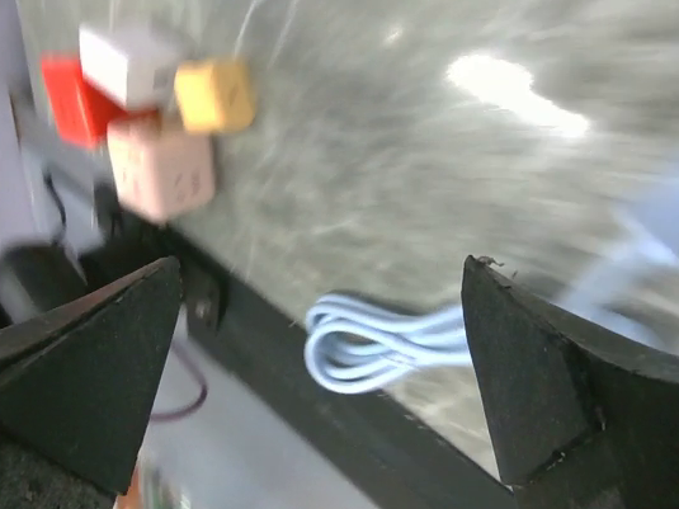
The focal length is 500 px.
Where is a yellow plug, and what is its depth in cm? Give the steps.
Position in the image: (215, 94)
Opposite edges: (177, 101), (252, 92)
Size in the image = √((252 − 177)² + (101 − 92)²) = 76 px
Actual size ≈ 5.0 cm
Distance = focal length × actual size ÷ size in the image = 500 × 5.0 ÷ 76 = 32.9 cm
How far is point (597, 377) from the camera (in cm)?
7.0
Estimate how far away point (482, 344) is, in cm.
12.5
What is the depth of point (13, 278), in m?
0.377
